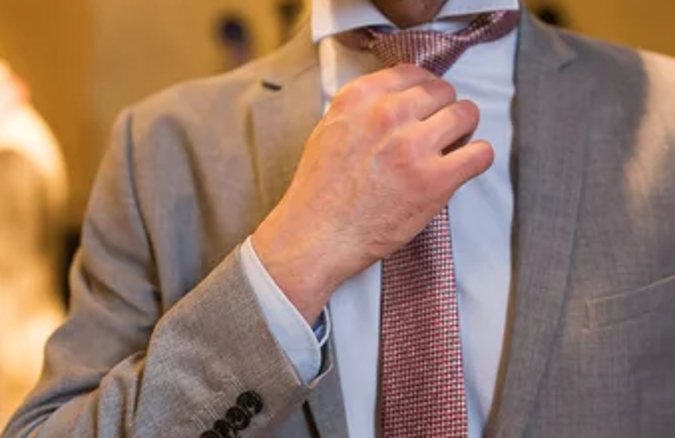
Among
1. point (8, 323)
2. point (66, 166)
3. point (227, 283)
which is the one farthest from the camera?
point (66, 166)

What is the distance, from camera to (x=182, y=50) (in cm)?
489

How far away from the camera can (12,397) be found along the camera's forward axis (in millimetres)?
2455

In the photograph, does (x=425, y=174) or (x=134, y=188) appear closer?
(x=425, y=174)

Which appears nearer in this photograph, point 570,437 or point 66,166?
point 570,437

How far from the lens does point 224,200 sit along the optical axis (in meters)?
0.93

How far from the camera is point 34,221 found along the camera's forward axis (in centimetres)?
255

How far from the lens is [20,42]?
130 inches

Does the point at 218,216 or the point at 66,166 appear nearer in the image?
the point at 218,216

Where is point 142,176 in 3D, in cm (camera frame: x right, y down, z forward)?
(-17, -4, 95)

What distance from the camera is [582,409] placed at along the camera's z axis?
33.9 inches

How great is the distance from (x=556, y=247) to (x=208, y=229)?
1.02ft

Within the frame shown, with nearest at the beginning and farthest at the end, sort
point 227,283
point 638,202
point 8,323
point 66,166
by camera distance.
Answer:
point 227,283 → point 638,202 → point 8,323 → point 66,166

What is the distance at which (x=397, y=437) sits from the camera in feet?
2.78

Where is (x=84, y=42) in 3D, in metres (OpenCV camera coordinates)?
(-1.08, -0.75, 4.60)

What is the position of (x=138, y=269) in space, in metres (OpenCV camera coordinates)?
(-0.18, 0.05, 0.94)

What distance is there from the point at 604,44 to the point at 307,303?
467 mm

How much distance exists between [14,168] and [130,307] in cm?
169

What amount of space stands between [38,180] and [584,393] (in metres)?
1.93

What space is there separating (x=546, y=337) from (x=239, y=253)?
264mm

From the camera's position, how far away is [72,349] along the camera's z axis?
3.03 feet

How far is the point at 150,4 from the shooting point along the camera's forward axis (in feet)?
16.1

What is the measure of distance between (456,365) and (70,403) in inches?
12.5
